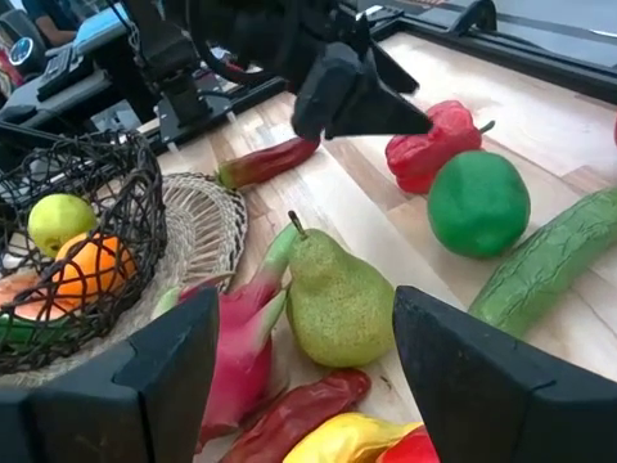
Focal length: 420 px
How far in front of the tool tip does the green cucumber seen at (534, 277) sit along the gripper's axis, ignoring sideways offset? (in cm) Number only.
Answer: 13.0
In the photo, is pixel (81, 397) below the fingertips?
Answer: yes
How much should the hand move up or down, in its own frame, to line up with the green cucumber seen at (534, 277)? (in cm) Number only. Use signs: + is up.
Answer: -5.3
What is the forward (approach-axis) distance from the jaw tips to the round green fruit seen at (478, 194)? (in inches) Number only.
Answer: 7.1
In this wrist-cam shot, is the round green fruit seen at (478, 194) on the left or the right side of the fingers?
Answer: right
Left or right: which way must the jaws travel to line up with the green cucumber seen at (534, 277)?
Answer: right
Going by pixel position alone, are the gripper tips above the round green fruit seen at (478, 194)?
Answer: no
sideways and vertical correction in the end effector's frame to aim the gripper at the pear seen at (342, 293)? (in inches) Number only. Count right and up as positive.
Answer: 1.4, -2.7
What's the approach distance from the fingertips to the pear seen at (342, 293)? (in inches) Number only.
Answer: 5.4
